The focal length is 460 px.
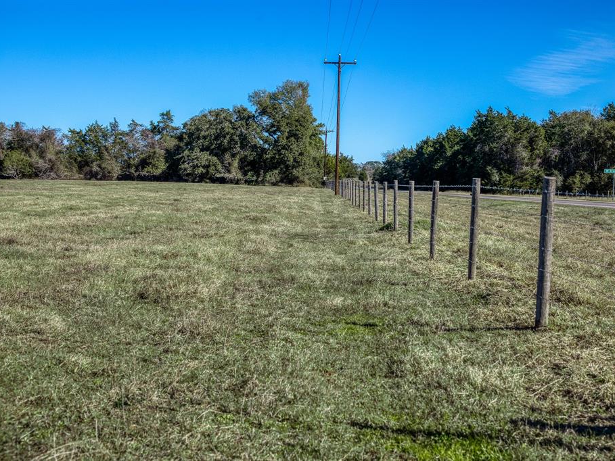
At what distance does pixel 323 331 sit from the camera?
16.6 ft

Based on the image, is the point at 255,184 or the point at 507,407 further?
the point at 255,184

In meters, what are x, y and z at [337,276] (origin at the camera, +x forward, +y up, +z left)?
(7.73, -0.79, -0.52)

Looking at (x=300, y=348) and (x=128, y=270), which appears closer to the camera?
(x=300, y=348)

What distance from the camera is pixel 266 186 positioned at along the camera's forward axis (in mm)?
56475

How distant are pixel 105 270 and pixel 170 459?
221 inches

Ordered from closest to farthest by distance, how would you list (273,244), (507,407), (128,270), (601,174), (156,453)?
(156,453) → (507,407) → (128,270) → (273,244) → (601,174)

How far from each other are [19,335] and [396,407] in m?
3.84

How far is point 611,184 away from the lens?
5250 cm

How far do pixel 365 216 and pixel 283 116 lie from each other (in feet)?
179

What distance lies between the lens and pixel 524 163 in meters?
62.9

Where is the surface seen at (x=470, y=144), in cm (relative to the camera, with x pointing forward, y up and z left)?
(7509, 1426, -2717)

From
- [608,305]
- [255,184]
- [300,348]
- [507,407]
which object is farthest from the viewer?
[255,184]

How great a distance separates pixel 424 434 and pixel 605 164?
6311cm

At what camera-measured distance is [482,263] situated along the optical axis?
27.0 ft

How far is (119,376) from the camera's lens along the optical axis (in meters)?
3.84

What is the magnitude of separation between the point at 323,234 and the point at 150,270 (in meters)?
6.23

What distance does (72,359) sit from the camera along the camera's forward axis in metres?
4.17

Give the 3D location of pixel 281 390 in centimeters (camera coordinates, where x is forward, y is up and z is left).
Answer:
(364, -128, 21)

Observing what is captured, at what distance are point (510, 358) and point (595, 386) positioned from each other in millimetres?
771

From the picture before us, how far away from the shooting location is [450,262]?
28.6 ft

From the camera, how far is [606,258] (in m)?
9.88
